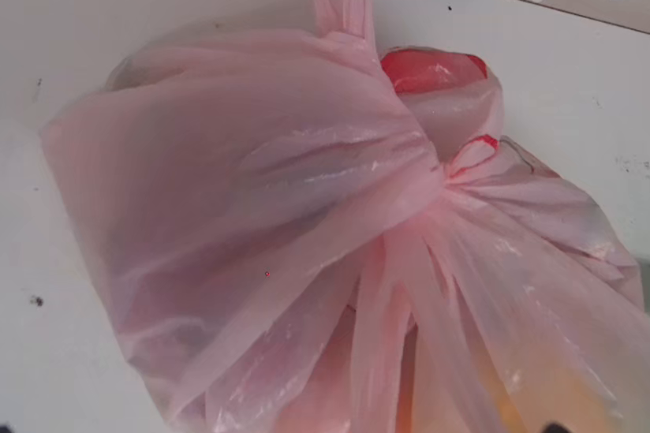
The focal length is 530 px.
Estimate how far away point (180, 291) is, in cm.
20.1
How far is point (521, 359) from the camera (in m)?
0.18
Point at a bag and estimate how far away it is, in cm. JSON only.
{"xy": [373, 300], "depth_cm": 18.6}
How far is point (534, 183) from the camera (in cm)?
22.2
